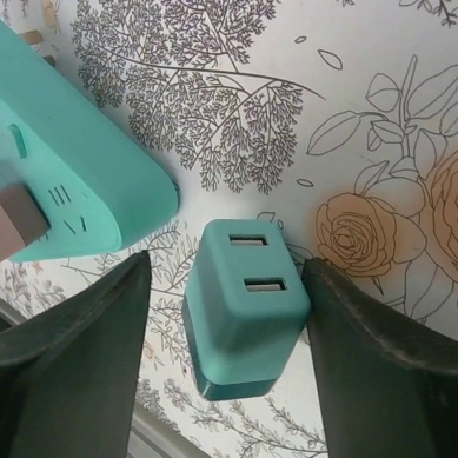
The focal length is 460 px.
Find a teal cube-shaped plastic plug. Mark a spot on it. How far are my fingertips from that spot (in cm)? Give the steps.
Where the fingertips would meet: at (226, 267), depth ≈ 14.9 cm
Teal cube-shaped plastic plug: at (247, 323), depth ≈ 12.5 cm
Ahead = object depth - fingertip depth = 12.5 - 14.9 = -2.4 cm
Right of the fingertips ≈ 0.6 cm
Down from the fingertips ≈ 1.2 cm
Straight-line distance = √(ahead² + right² + down²) = √((-2.4)² + 0.6² + 1.2²) = 2.7 cm
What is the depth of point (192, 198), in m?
0.18
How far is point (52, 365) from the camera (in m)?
0.07
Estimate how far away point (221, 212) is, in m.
0.17
